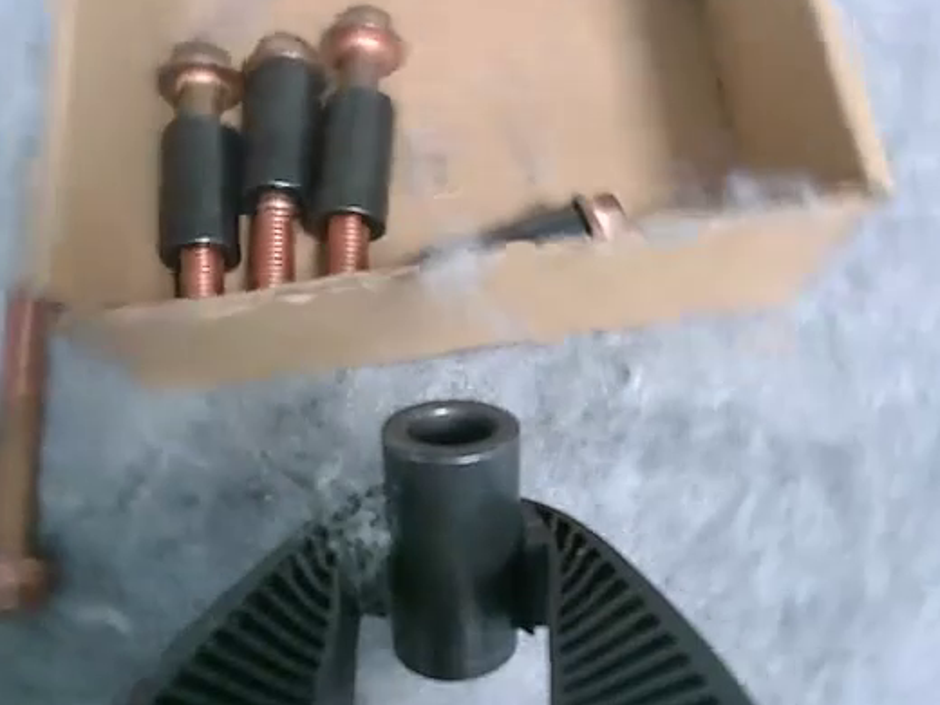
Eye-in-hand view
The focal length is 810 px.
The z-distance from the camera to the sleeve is 10.1 centimeters.
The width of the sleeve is 1.9 centimeters.
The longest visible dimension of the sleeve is 3.9 centimeters.
